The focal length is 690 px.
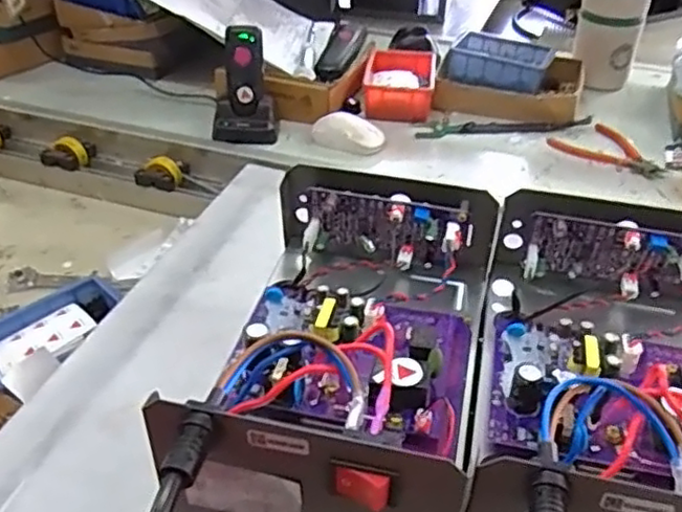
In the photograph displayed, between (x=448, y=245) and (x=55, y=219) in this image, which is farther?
(x=55, y=219)

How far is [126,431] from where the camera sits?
21.39 inches

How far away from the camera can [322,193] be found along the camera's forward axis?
478mm

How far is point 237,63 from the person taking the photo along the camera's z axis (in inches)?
34.36

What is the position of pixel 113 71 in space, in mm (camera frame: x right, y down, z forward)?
(-348, -283, 1065)

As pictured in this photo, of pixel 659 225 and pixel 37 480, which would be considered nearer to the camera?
pixel 659 225

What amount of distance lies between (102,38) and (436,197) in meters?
0.77

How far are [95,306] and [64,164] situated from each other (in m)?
0.28

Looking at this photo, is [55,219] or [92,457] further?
[55,219]

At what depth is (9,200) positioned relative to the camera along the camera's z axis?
93.0 centimetres

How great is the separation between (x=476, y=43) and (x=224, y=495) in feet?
2.92

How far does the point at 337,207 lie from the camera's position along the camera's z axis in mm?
485

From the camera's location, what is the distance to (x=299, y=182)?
19.56 inches

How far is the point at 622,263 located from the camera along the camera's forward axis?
0.47m

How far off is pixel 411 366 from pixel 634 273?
19.0 centimetres

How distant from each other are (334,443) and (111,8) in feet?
2.95

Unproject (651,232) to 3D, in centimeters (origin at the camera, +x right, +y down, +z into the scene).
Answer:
(20.2, -1.5, 44.9)

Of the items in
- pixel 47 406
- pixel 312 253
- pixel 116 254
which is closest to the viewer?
pixel 312 253

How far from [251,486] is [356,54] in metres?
0.82

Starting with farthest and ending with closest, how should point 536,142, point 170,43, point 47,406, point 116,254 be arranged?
point 170,43 > point 536,142 > point 116,254 > point 47,406

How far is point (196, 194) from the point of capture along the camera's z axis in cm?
89.9

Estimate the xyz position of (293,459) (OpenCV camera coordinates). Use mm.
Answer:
(-21, 91, 310)

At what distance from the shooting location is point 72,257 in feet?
2.76
